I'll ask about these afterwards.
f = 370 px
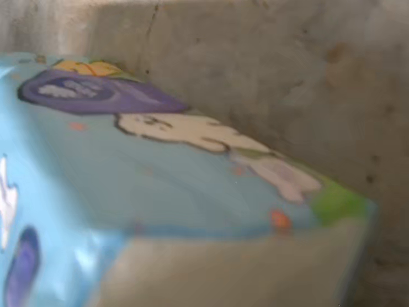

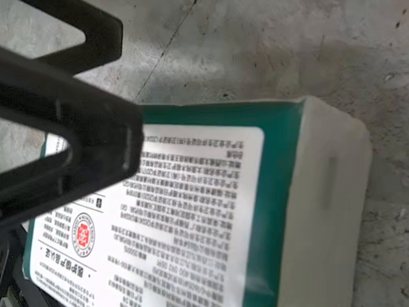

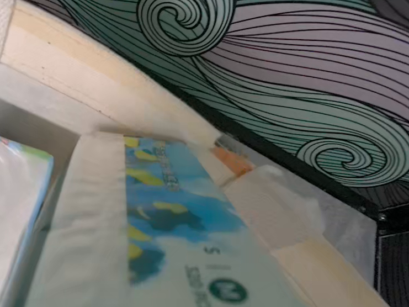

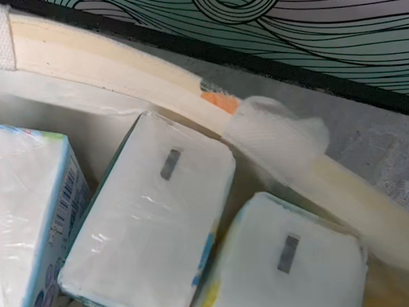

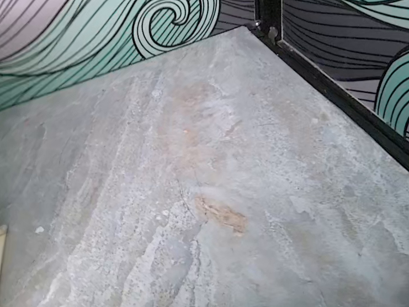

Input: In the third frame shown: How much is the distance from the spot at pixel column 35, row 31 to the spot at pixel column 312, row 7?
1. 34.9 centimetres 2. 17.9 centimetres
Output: 1
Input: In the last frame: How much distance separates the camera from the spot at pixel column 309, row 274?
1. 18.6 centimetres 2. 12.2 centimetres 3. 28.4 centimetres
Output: 3
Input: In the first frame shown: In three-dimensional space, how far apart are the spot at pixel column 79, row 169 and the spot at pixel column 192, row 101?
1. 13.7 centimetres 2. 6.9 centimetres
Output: 2
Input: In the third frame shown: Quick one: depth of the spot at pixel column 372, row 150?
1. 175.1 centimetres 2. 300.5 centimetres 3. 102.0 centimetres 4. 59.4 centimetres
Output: 4
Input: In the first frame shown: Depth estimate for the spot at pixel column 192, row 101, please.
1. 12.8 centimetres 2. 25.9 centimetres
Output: 1
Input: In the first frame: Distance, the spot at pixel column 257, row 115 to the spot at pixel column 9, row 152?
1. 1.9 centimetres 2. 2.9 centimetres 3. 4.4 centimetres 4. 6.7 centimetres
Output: 4
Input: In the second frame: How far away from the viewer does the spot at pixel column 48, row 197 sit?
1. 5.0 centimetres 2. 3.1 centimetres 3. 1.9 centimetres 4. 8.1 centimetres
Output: 4
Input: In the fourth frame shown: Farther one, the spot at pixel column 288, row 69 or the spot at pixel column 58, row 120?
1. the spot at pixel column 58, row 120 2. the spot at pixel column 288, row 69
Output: 2
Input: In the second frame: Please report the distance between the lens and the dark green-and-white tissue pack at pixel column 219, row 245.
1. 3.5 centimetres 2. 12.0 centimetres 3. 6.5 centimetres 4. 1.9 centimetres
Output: 2
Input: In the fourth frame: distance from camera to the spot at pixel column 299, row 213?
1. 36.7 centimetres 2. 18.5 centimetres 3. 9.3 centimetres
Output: 2
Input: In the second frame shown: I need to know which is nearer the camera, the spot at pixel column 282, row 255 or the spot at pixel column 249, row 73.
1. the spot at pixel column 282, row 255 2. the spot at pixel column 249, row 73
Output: 1
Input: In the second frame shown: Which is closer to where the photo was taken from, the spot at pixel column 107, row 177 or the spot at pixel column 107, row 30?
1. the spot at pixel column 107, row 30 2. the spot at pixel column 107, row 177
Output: 2
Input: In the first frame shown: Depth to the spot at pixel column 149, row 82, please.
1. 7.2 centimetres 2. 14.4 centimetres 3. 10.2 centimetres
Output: 2
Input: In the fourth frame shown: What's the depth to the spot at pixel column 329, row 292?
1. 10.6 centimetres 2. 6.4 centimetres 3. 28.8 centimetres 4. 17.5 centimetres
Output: 4
